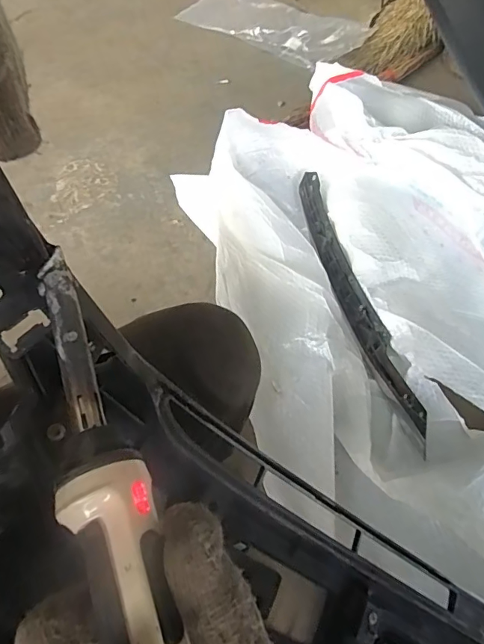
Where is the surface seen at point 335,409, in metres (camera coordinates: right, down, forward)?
(0.157, 0.142, 0.748)

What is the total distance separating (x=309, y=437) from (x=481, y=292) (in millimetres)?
478

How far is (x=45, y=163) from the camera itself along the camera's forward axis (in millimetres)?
1044

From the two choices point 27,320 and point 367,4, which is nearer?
point 27,320

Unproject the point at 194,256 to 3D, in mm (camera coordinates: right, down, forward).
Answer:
(-96, -138, 932)

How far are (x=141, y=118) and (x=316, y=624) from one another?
112.8 cm

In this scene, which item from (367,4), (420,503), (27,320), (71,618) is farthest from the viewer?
(367,4)

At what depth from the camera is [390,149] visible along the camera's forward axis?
92.1 centimetres

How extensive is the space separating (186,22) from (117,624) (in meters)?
1.629

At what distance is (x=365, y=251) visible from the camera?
0.879m

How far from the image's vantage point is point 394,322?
0.810m

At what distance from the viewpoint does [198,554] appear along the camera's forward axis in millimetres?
143

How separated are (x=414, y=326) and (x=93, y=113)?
951 millimetres

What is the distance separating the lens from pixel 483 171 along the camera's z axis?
849mm

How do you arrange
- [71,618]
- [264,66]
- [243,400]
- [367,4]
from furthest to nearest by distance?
[367,4] > [264,66] > [243,400] > [71,618]

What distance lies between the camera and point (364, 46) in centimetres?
126.0

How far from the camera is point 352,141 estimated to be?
94.0 cm

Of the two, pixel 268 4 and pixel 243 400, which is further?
pixel 268 4

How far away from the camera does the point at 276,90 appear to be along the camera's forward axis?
1.209m

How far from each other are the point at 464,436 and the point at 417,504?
15.1cm

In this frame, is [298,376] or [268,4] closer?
[298,376]

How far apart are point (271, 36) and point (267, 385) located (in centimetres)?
106.9

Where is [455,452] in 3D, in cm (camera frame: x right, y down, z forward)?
(33.5, 20.1, 69.8)
